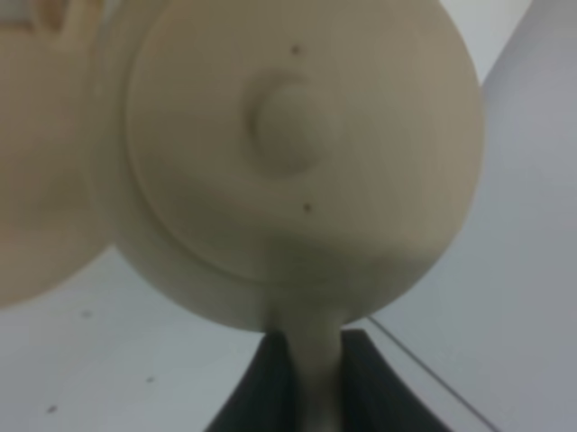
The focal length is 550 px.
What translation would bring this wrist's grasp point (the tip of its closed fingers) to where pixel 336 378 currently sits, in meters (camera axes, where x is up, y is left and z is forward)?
(-0.001, -0.006, -0.014)

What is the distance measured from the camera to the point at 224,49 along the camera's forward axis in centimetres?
13.5

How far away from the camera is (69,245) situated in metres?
0.23

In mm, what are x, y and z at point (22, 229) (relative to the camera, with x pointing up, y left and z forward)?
(-5, 100, 207)

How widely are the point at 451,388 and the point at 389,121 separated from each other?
1.438ft

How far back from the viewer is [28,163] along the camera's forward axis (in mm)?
192

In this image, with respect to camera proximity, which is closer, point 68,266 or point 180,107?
point 180,107

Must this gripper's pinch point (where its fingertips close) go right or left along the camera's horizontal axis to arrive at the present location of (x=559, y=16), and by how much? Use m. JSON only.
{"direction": "right", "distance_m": 0.210}

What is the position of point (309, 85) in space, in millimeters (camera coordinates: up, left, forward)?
(33, -5, 138)

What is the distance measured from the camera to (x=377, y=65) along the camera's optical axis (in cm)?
14.0

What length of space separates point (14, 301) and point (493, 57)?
349 mm

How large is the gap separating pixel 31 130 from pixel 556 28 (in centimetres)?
41.5

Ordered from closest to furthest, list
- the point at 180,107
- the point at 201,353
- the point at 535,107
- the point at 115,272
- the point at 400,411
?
the point at 400,411 → the point at 180,107 → the point at 115,272 → the point at 201,353 → the point at 535,107

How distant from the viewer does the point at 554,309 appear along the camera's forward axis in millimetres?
488

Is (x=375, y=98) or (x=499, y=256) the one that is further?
(x=499, y=256)

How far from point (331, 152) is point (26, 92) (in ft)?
0.34

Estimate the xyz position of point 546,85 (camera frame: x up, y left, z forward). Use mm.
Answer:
(114, -221, 479)

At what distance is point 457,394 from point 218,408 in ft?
0.75

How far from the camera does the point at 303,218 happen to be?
5.63 inches

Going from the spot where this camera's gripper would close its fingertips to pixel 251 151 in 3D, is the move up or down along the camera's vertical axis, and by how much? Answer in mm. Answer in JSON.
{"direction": "up", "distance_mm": 47}

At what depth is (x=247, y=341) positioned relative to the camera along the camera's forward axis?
15.83 inches

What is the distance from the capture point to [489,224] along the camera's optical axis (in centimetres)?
50.9

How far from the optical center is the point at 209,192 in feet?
0.46

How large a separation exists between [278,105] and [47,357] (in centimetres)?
19.3

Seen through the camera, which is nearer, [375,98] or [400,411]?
[400,411]

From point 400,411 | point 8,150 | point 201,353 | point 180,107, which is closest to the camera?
point 400,411

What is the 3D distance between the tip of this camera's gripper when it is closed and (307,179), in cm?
4.5
